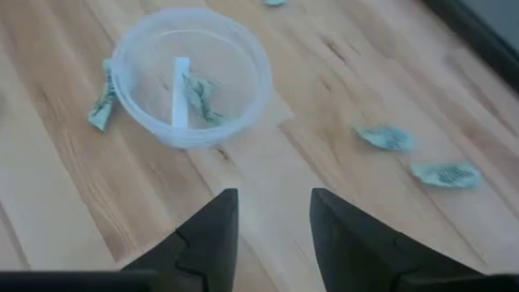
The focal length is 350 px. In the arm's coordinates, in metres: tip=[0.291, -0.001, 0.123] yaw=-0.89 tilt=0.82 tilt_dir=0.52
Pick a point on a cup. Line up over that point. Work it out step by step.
Cup: at (189, 75)
Spot straight below the gripper: (221, 257)
Offset right in the image ≈ -0.032 m
Offset up in the image ≈ 0.139 m
Image right, in the arm's axes = (cos(yaw), sin(yaw)) = (cos(-0.89), sin(-0.89)) = (0.629, -0.777)
Image up, in the arm's axes = (-sin(yaw), cos(yaw)) = (0.777, 0.629)
Move = offset right · image right + offset up · image up = -0.032 · (0.629, -0.777) + 0.139 · (0.777, 0.629) = (0.088, 0.112) m
New position = tip + move = (0.291, -0.001) + (0.088, 0.112) = (0.379, 0.111) m
Length of the move = √(0.088² + 0.112²) = 0.142 m
Already lined up (within 0.02 m)? 0.142 ≥ 0.02, so no
